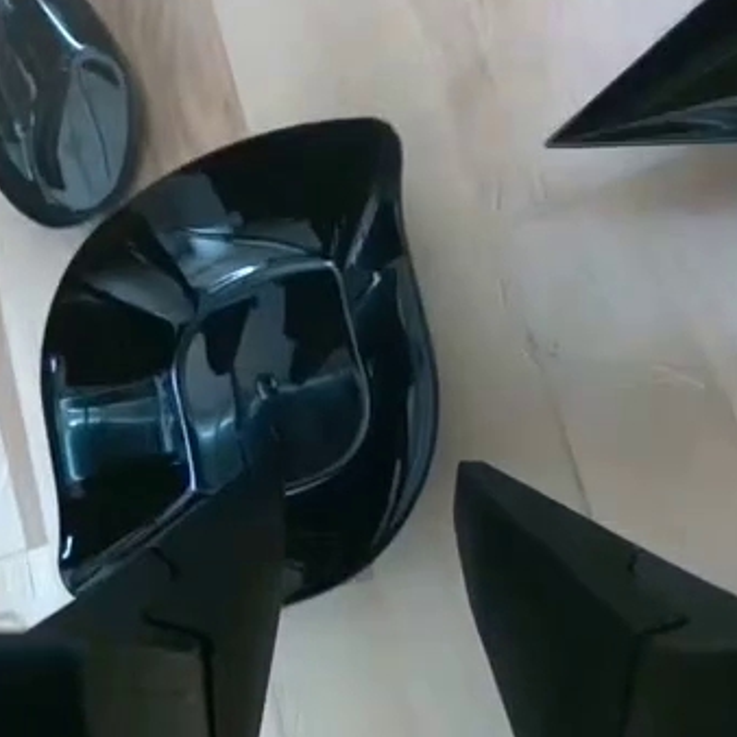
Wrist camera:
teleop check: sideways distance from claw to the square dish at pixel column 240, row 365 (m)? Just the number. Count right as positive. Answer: -0.021
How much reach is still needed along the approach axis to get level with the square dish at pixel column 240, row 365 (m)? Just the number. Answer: 0.014
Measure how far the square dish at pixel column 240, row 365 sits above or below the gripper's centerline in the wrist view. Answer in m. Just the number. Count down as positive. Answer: -0.015
